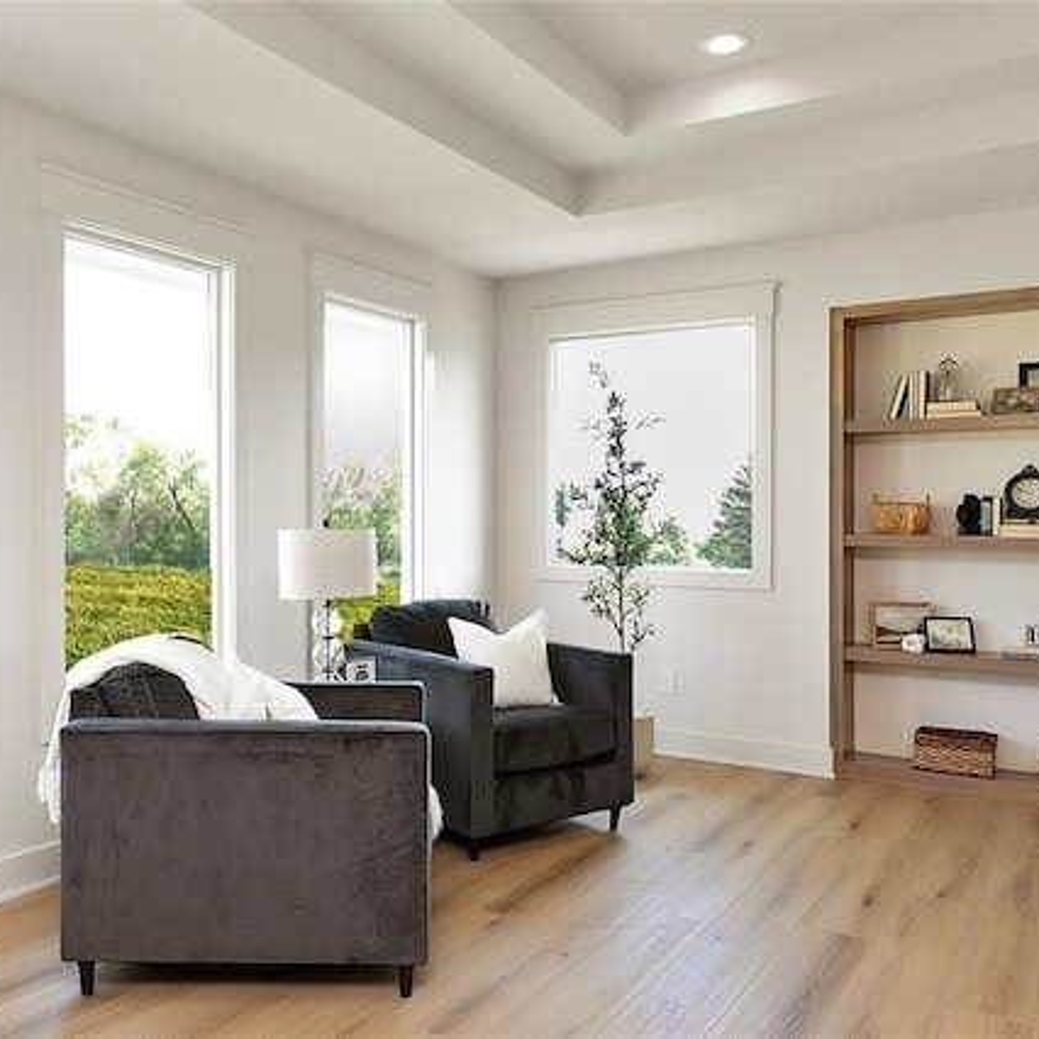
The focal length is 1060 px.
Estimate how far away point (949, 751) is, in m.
4.602
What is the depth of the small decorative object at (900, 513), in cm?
473.0
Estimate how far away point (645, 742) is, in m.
4.934
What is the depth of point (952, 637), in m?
4.688
